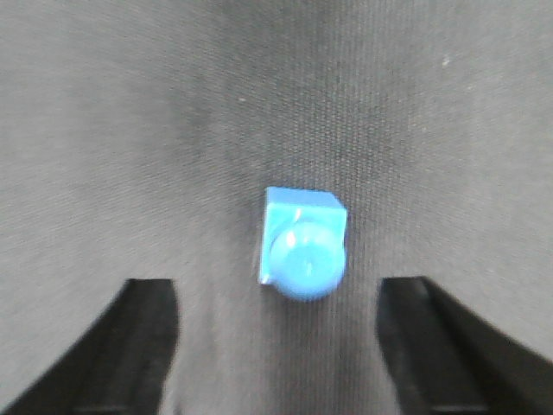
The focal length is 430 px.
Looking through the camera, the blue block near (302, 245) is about 15.5 cm away.
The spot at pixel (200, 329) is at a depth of 20.2 cm.
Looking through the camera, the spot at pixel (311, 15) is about 17.5 cm away.
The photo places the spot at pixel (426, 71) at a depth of 17.8 cm.
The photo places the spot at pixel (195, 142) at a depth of 18.5 cm.
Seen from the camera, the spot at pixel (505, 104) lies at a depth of 18.0 cm.
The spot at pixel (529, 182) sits 18.6 cm from the camera.
